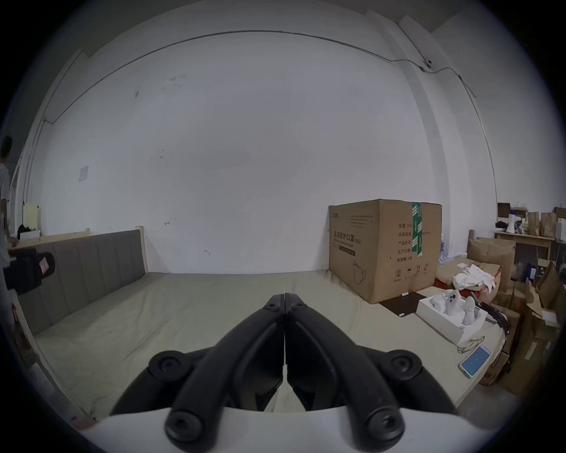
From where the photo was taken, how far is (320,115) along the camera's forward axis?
46.65 inches

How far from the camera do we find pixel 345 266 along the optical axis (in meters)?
0.987

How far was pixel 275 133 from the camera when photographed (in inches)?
45.67

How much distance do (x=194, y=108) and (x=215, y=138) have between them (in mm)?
408

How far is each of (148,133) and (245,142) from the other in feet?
3.120

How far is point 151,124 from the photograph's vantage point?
1017 mm

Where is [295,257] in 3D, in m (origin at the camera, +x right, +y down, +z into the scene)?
(0.095, 0.228, 1.240)

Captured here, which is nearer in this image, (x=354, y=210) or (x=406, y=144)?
(x=354, y=210)

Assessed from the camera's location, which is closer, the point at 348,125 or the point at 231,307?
the point at 231,307

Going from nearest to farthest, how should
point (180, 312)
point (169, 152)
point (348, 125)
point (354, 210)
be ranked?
point (180, 312) < point (354, 210) < point (169, 152) < point (348, 125)

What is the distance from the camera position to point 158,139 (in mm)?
1042

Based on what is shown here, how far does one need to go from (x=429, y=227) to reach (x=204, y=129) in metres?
1.675

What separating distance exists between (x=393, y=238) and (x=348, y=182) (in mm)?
707

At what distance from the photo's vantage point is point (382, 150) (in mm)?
1257

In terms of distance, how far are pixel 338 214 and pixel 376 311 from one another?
68.0cm

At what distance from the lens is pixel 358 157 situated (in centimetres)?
123.9

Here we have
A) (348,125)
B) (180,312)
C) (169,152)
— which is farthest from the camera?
(348,125)

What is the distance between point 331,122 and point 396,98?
106.3 centimetres

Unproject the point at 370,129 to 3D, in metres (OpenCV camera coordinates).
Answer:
(0.800, -0.894, 1.233)

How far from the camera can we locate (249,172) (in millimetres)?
1161

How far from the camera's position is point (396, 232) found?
2.184 feet

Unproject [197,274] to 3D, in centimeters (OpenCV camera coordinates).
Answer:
(-64.6, 36.0, 112.3)

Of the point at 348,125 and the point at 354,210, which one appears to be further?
the point at 348,125
